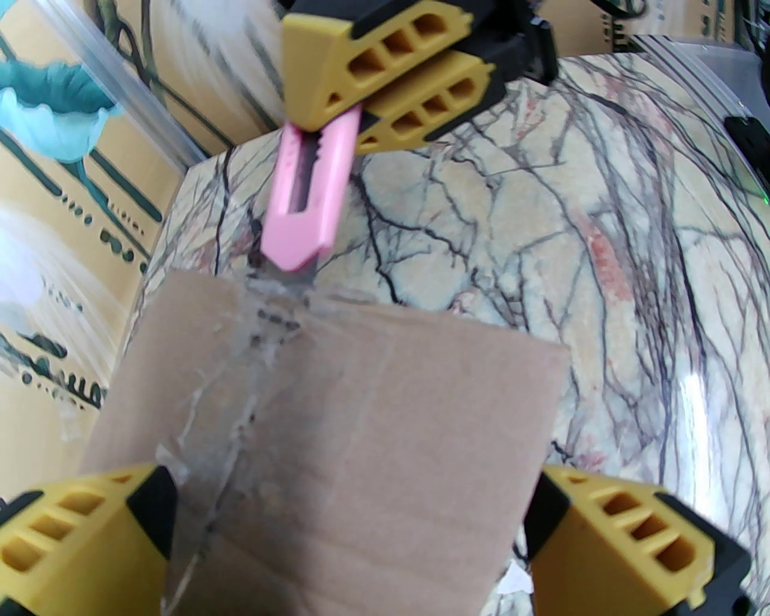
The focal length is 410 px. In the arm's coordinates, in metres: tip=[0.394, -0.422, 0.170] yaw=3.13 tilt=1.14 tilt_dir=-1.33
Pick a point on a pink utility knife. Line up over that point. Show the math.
Pink utility knife: at (305, 194)
Where the gripper would land: (329, 481)
Offset right in the image ≈ 0.002 m
Offset up in the image ≈ 0.080 m
Image right, in the arm's axes = (cos(yaw), sin(yaw)) = (cos(3.13), sin(3.13)) = (-1.000, 0.012)
Image up, in the arm's axes = (-sin(yaw), cos(yaw)) = (-0.012, -1.000)
Move = offset right · image right + offset up · image up = 0.002 · (-1.000, 0.012) + 0.080 · (-0.012, -1.000) = (-0.003, -0.080) m
Target = tip + move = (0.394, -0.422) + (-0.003, -0.080) = (0.391, -0.502) m
Distance to move = √((-0.003)² + (-0.080)²) = 0.080 m
Lined up before the move (within 0.02 m)? 0.080 ≥ 0.02, so no
